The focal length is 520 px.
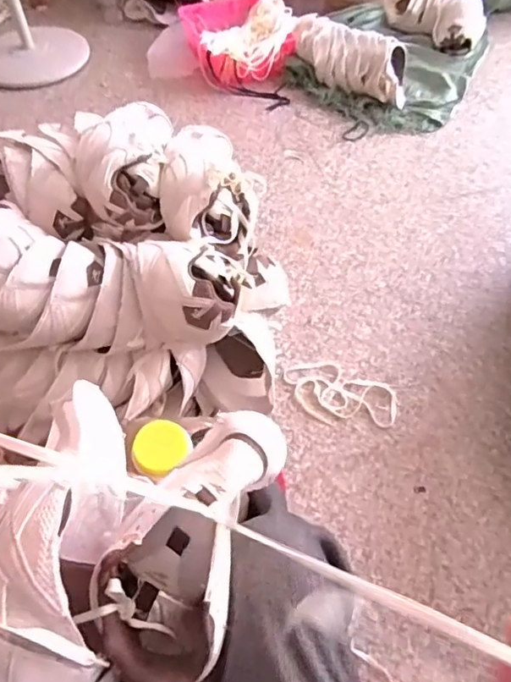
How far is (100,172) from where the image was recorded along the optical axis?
0.664m

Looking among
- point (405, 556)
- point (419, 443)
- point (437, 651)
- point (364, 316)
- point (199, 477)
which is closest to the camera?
point (199, 477)

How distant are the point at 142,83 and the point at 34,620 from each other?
160.7cm

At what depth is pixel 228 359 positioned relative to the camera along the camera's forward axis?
0.754 metres

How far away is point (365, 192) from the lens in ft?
4.374

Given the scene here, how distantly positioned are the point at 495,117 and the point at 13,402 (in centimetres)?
151.6

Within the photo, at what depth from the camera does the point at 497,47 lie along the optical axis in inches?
68.54

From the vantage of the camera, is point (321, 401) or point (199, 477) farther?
point (321, 401)

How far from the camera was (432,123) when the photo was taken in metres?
1.485

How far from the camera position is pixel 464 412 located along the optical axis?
988 mm

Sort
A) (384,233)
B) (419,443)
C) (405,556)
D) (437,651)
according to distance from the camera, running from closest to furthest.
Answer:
(437,651) < (405,556) < (419,443) < (384,233)

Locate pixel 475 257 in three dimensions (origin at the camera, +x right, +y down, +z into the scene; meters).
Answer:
(0.511, -0.194, 1.215)

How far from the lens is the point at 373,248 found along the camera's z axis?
1.228 meters

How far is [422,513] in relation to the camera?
0.886 meters

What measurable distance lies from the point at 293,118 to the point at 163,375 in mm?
1073

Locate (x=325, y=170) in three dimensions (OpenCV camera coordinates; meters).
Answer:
(0.185, -0.453, 1.381)

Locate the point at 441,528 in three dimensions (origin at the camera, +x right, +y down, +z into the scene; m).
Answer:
(0.309, 0.312, 0.870)

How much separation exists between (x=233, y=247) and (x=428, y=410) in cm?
52.4

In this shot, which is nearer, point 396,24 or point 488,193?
point 488,193

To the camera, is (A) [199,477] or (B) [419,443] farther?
(B) [419,443]

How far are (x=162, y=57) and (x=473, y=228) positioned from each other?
3.615ft

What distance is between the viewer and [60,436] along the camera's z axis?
0.437 m

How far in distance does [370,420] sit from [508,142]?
3.224 ft
